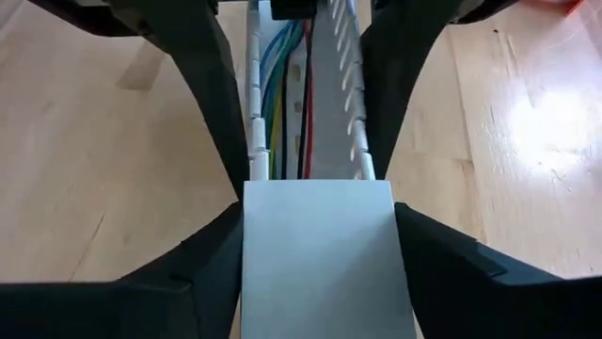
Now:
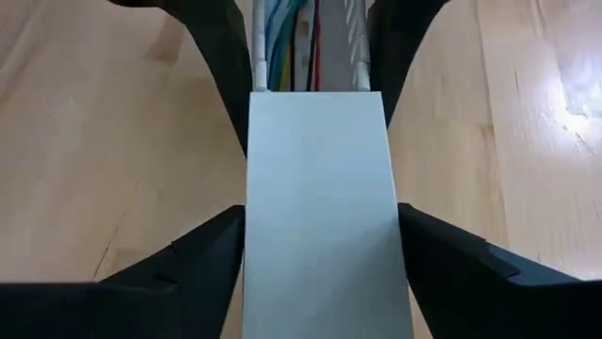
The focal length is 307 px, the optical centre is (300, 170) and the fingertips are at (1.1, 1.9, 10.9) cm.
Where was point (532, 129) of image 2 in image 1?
[509, 163]
